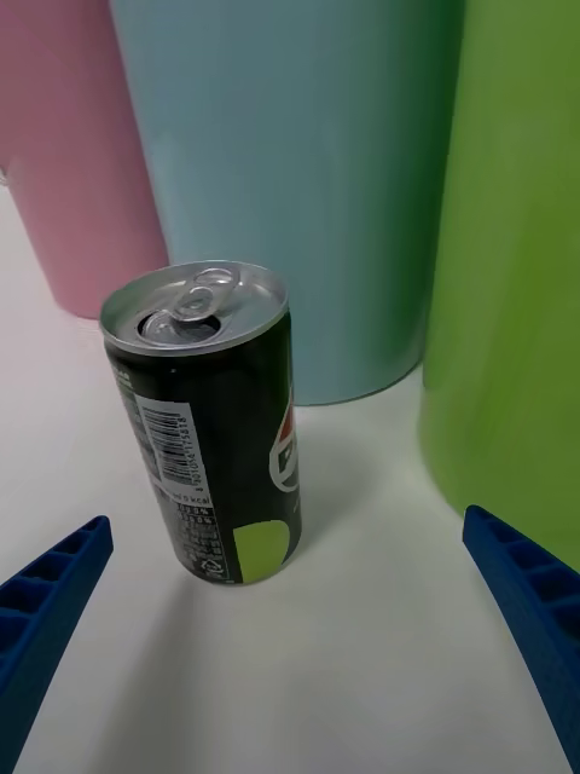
Query: The length of the can is what?
(1) 19.1 centimeters (2) 11.1 centimeters
Result: (2) 11.1 centimeters
Query: Please determine how far apart the can seen at (x=204, y=377) and the pink bin seen at (x=71, y=154) are.
(1) 22.7 centimeters (2) 15.2 centimeters
Result: (1) 22.7 centimeters
Query: Set the gripper width for the can: how wide is it?
(1) 20.3 centimeters (2) 9.7 centimeters (3) 4.6 centimeters
Result: (3) 4.6 centimeters
Query: depth of the can
(1) 23.8 centimeters (2) 11.7 centimeters
Result: (2) 11.7 centimeters
